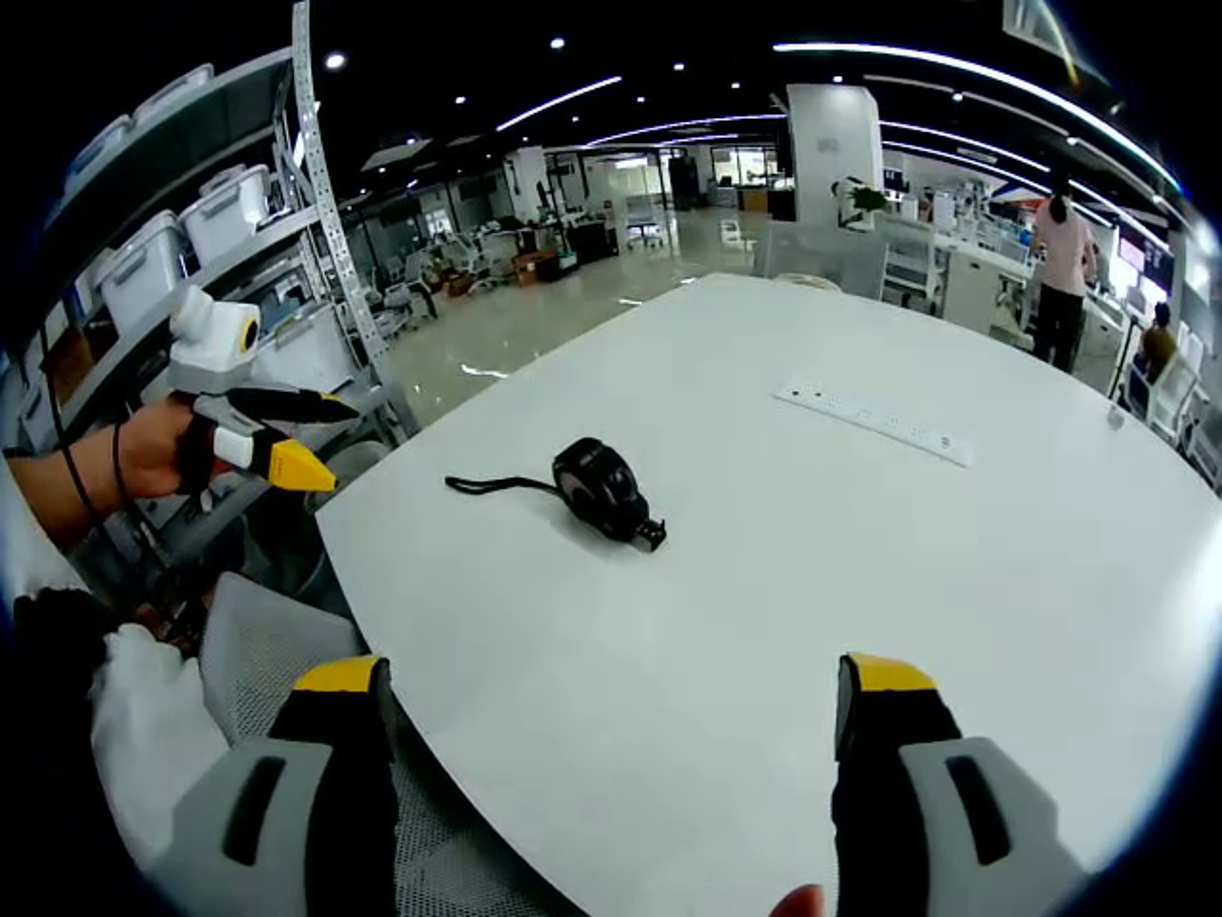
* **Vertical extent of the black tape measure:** 83 millimetres
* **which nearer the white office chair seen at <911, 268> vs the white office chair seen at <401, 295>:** the white office chair seen at <911, 268>
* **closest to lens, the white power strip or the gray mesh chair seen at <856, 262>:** the white power strip
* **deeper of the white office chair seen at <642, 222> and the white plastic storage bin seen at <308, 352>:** the white office chair
